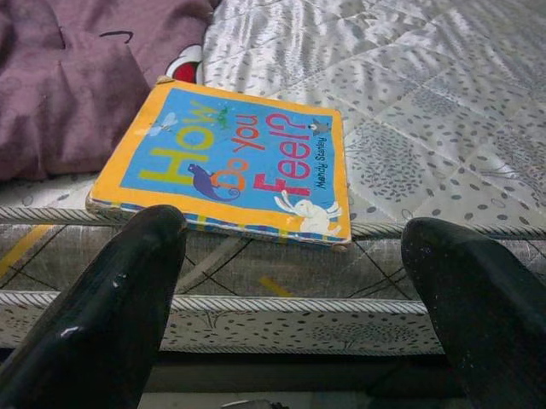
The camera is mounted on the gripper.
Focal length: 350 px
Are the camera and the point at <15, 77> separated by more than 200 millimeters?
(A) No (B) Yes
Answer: B
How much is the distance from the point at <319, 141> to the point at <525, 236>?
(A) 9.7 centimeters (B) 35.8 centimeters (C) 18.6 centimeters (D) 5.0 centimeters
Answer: C
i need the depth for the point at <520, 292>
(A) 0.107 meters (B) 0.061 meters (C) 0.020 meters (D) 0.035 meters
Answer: B
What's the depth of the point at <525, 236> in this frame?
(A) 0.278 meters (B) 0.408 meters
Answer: A
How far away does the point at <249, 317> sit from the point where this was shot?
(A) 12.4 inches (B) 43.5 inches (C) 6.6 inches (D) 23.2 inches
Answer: A
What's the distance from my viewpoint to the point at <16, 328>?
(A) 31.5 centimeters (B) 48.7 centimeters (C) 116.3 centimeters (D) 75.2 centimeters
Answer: A
